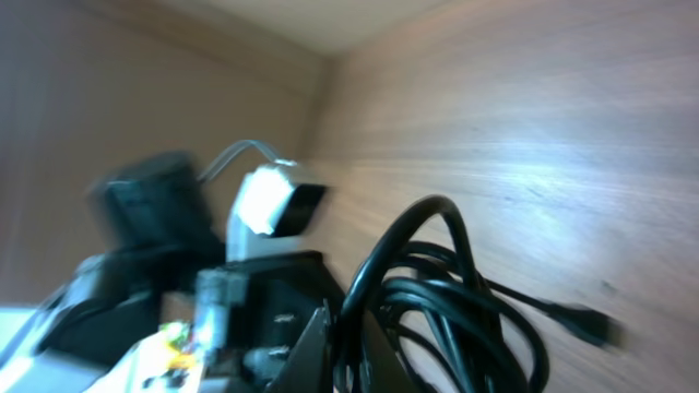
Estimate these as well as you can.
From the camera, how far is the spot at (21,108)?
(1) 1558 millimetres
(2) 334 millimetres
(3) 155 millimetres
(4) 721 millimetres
4
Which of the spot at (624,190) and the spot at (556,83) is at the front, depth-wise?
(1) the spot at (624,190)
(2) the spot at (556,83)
1
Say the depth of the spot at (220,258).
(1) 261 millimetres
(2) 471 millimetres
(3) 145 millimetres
1
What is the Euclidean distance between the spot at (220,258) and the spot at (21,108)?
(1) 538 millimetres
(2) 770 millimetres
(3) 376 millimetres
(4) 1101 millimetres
2
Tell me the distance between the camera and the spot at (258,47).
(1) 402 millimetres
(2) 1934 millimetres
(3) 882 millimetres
3
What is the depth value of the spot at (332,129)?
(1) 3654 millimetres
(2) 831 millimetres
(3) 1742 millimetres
2
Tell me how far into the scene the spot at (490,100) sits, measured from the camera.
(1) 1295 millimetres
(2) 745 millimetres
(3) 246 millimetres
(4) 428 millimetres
4
